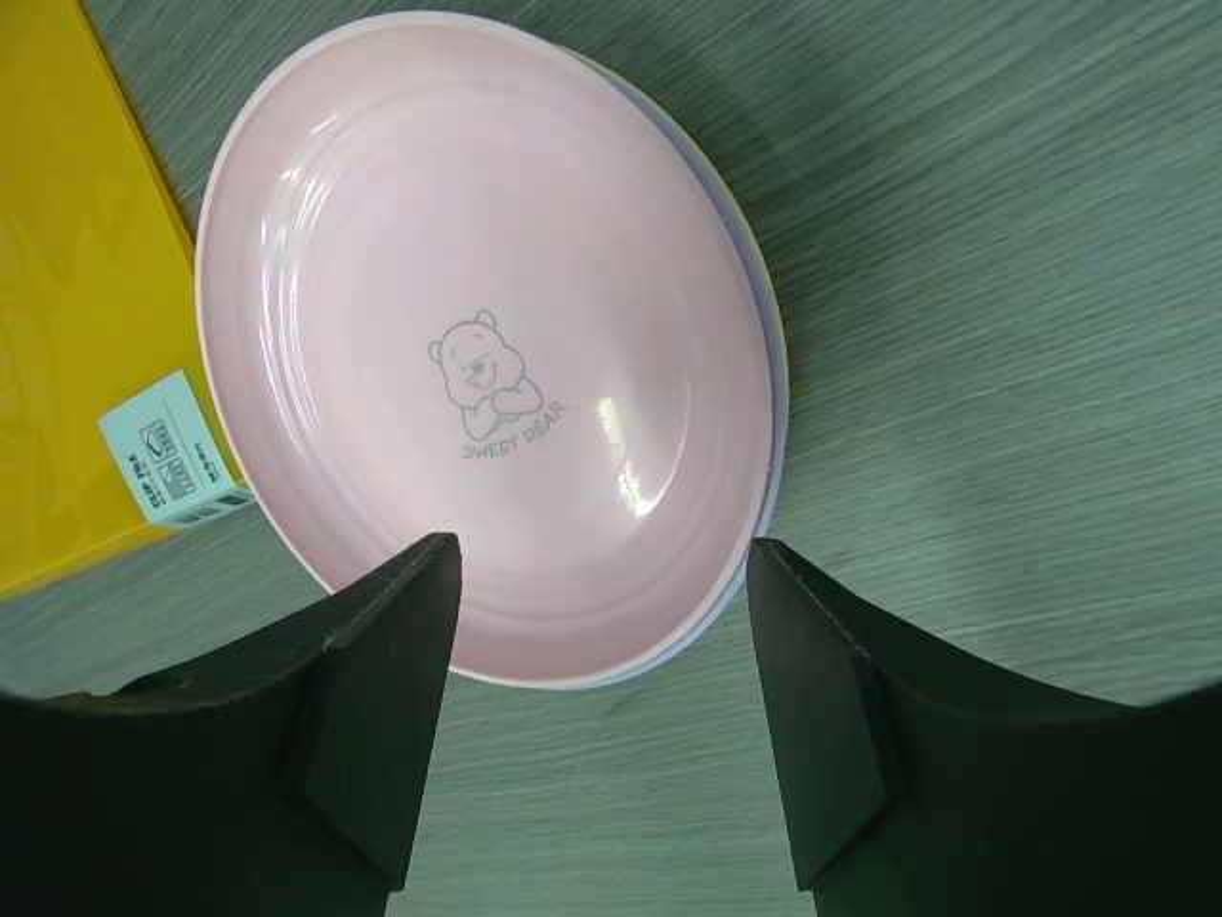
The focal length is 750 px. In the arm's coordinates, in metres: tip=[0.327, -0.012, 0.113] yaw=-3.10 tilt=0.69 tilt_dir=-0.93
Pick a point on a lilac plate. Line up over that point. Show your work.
Lilac plate: at (772, 413)
Going straight down, the gripper lands at: (708, 451)
Gap right in the picture ≈ 0.020 m
Gap up in the picture ≈ 0.017 m
Picture right, in the arm's axes = (cos(yaw), sin(yaw)) = (cos(-3.10), sin(-3.10)) = (-0.999, -0.042)
Picture up, in the arm's axes = (-sin(yaw), cos(yaw)) = (0.042, -0.999)
Move = gap right × picture right + gap up × picture up = 0.020 × (-0.999, -0.042) + 0.017 × (0.042, -0.999) = (-0.019, -0.018) m
New position = tip + move = (0.327, -0.012) + (-0.019, -0.018) = (0.308, -0.030) m
Length of the move = √((-0.019)² + (-0.018)²) = 0.026 m
Lined up before moving (within 0.02 m)? 0.026 ≥ 0.02, so no
